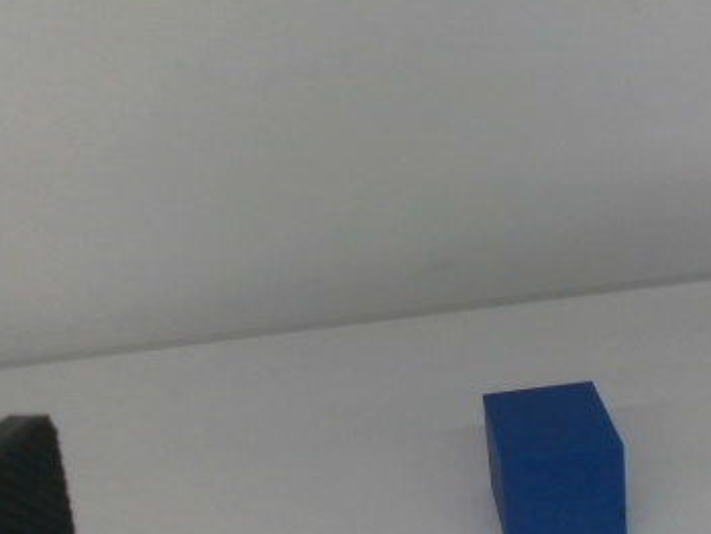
Could you estimate how far point (534, 312) is from the camera?
59.0 cm.
Could you estimate how far point (363, 221) is from the camera?
62.0 cm.
Could you estimate how far point (502, 349) is from the camera?
55.2 cm.
Could you estimate how far point (210, 125) is from the camera?
59.2 cm.
Could you estimate how far point (494, 82) is from the camera?
58.3 cm.
Could you estimate how far point (494, 27) is from the camera?
56.9 cm.
For this image, determine the depth of point (223, 347).
60.5 cm.
